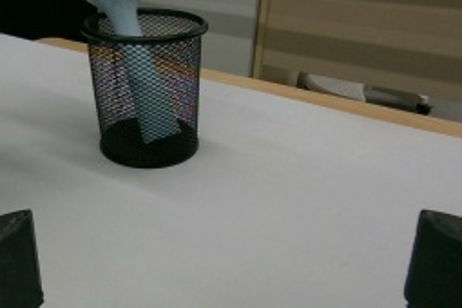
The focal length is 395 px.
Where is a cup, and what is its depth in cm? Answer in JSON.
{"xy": [115, 82], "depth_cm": 26.9}
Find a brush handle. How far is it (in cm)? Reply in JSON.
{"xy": [153, 98], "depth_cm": 27.4}
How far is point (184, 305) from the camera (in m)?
0.20
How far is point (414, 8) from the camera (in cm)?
116.5
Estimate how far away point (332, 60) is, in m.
1.38
